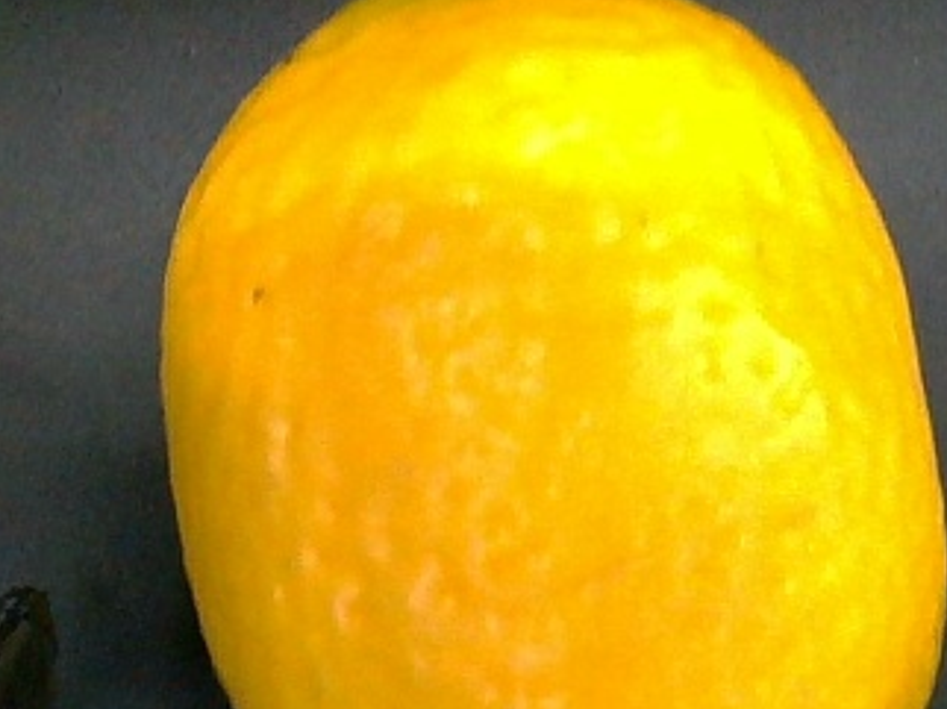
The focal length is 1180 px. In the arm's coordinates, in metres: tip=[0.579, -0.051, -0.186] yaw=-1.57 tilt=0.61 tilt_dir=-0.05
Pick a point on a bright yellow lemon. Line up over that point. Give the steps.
Bright yellow lemon: pixel (554, 481)
Going straight down, the gripper lands at: (506, 635)
Error right in the image ~ -0.002 m
Error up in the image ~ 0.013 m
Image right, in the arm's axes = (cos(yaw), sin(yaw)) = (cos(-1.57), sin(-1.57)) = (0.001, -1.000)
Image up, in the arm's axes = (-sin(yaw), cos(yaw)) = (1.000, 0.001)
Move = error right * image right + error up * image up = -0.002 * (0.001, -1.000) + 0.013 * (1.000, 0.001) = (0.013, 0.002) m
New position = tip + move = (0.579, -0.051) + (0.013, 0.002) = (0.592, -0.049) m
Length of the move = sqrt(0.013**2 + 0.002**2) = 0.013 m
Already lined up (within 0.02 m)? 0.013 < 0.02, so yes
